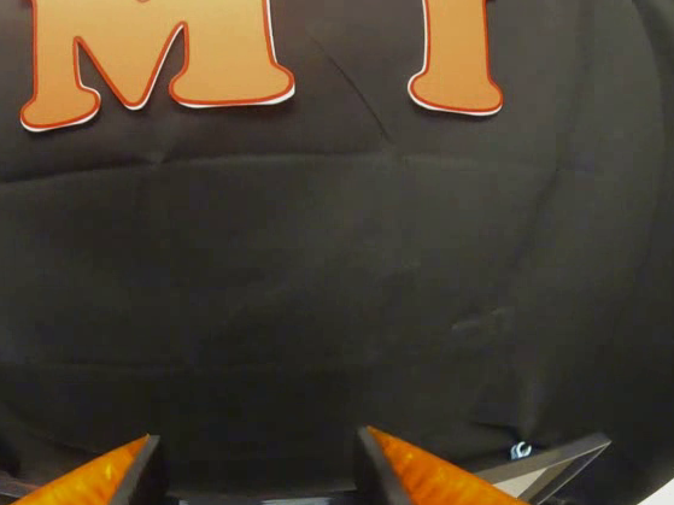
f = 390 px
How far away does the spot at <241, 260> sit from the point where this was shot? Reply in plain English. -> Depth: 527 mm.
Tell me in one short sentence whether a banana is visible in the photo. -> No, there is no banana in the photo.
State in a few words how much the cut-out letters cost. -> Can't tell from the photo.
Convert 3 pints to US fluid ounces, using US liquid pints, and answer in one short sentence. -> Three US liquid pints equal 48 US fluid ounces.
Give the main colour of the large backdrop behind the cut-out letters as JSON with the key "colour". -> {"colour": "black"}
